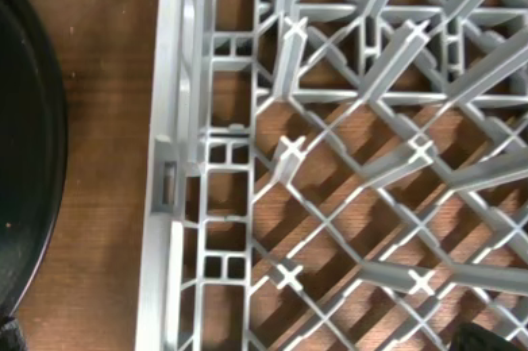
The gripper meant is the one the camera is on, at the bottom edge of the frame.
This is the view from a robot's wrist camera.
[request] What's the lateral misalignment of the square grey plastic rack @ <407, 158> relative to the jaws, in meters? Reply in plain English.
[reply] I'd say 0.074 m right.
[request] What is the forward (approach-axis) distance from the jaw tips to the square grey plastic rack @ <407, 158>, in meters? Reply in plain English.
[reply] 0.103 m more.
